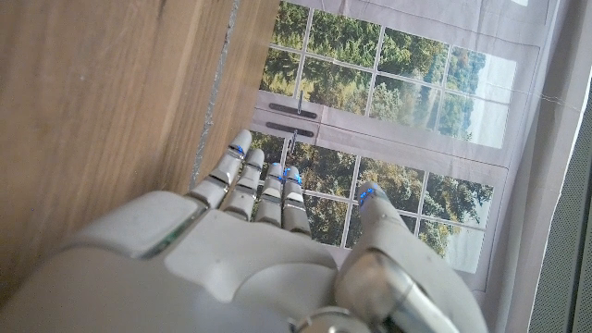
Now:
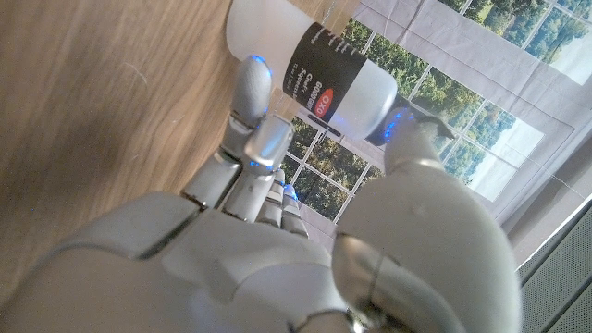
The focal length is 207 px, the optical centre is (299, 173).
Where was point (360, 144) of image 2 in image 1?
[340, 137]
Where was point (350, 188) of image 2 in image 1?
[346, 194]
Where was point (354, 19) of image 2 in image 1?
[285, 2]
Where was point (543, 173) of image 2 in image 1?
[532, 100]
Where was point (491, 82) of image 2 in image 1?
[448, 26]
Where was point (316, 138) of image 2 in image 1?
[285, 148]
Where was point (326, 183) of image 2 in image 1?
[315, 200]
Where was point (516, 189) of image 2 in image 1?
[516, 126]
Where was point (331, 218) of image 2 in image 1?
[337, 243]
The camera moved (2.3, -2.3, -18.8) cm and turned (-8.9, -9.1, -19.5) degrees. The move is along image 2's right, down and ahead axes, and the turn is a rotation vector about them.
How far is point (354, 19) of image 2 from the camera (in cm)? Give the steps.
Same point in image 1: (285, 2)
Lens distortion: small, but non-square pixels can throw off triangulation
Estimated depth ≈ 64.6 cm
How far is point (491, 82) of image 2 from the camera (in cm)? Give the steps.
Same point in image 1: (448, 26)
Lens distortion: small, but non-square pixels can throw off triangulation
Estimated depth ≈ 62.1 cm
